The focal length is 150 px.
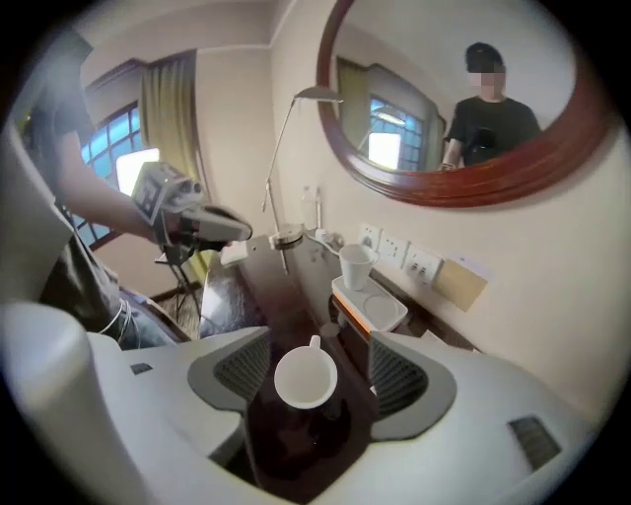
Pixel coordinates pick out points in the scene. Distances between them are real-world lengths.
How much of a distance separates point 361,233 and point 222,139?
1212 mm

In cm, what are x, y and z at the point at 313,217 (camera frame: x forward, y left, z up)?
(75.0, 2.8, 19.8)

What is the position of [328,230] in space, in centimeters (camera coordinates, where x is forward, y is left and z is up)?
(71.1, -5.1, 12.4)

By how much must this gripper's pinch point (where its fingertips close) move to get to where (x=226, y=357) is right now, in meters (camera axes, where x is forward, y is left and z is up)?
(-0.046, 0.041, 0.000)

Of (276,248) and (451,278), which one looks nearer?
(451,278)

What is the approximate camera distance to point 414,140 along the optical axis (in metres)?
0.236

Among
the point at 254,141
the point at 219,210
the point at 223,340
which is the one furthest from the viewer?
the point at 254,141

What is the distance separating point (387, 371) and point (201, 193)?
328mm

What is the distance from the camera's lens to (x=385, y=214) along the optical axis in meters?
0.390

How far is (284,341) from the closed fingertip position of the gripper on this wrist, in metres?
0.249

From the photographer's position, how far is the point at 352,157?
0.393 m

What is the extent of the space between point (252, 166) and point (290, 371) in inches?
51.59

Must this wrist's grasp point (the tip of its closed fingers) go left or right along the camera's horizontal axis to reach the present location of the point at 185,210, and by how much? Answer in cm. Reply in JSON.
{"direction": "left", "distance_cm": 18.1}

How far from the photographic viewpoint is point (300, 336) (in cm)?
31.0

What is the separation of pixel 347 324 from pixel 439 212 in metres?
0.323

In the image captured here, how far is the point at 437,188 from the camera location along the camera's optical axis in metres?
0.224

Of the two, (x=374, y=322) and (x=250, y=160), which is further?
(x=250, y=160)

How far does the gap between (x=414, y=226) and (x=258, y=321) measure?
1.491 ft

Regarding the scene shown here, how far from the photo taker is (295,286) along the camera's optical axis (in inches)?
17.64

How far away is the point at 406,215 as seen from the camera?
0.329 m

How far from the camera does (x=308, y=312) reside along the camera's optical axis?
366 mm

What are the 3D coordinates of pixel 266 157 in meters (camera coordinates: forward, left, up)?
(1.032, 0.418, 0.797)

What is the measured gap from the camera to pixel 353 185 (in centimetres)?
46.7

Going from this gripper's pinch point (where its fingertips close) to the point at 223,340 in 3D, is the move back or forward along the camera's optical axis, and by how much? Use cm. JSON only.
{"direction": "back", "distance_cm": 3.3}

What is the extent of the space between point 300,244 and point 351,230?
243mm

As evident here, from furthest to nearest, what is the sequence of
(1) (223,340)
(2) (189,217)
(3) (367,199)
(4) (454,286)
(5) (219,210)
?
(3) (367,199), (4) (454,286), (5) (219,210), (2) (189,217), (1) (223,340)
